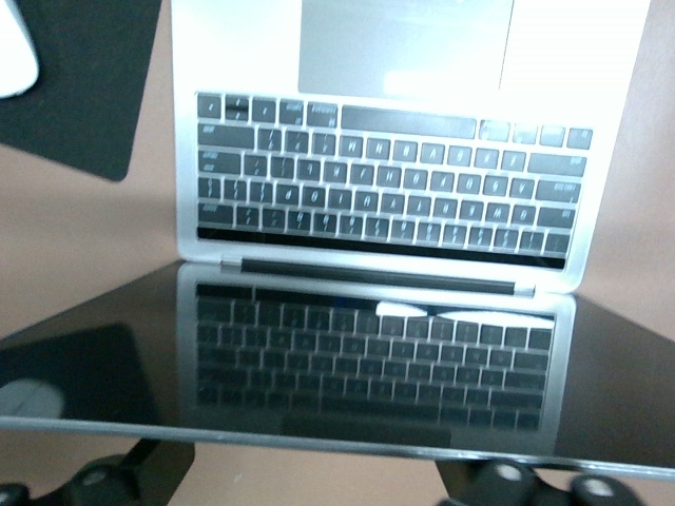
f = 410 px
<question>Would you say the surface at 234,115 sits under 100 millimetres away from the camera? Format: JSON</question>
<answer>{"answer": false}</answer>
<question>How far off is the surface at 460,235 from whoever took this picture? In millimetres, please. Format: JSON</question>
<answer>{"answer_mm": 297}</answer>
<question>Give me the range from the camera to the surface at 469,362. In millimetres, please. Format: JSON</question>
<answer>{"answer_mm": 186}</answer>
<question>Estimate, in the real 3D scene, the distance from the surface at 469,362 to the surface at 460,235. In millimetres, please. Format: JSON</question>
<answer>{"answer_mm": 131}</answer>
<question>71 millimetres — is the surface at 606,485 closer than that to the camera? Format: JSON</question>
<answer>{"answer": false}</answer>
